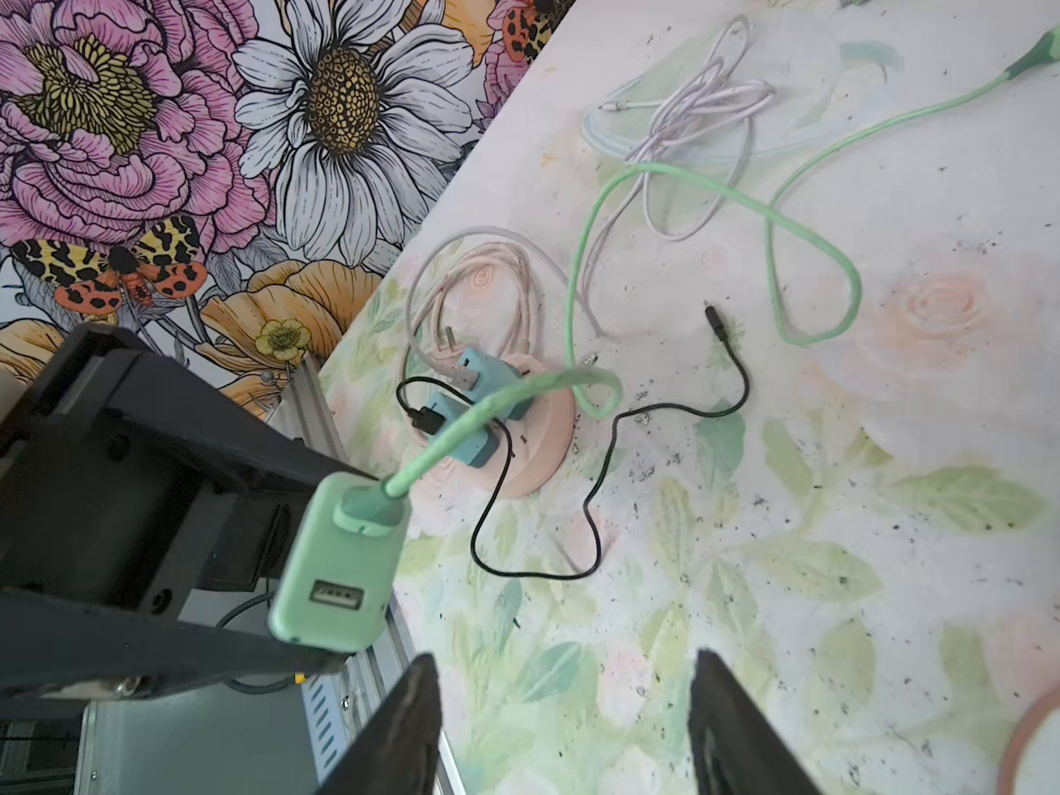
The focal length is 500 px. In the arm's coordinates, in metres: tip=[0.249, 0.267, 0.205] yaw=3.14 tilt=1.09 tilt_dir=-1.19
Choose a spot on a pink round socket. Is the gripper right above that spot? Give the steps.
Pink round socket: pixel (543, 462)
Where the gripper would land: (804, 680)
Error right in the image ≈ -0.141 m
Error up in the image ≈ 0.128 m
Image right, in the arm's axes = (cos(yaw), sin(yaw)) = (cos(3.14), sin(3.14)) = (-1.000, 0.002)
Image up, in the arm's axes = (-sin(yaw), cos(yaw)) = (-0.002, -1.000)
Move = error right × image right + error up × image up = -0.141 × (-1.000, 0.002) + 0.128 × (-0.002, -1.000) = (0.141, -0.128) m
New position = tip + move = (0.249, 0.267) + (0.141, -0.128) = (0.390, 0.139) m
Length of the move = √(0.141² + (-0.128)²) = 0.190 m
Lined up (within 0.02 m)? 0.190 ≥ 0.02, so no
